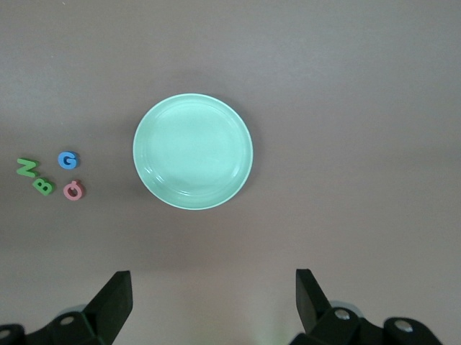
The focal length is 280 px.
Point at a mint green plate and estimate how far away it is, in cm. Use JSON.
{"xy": [192, 147], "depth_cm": 48.3}
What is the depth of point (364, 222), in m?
0.530
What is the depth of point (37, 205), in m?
0.515
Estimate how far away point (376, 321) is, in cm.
60.1
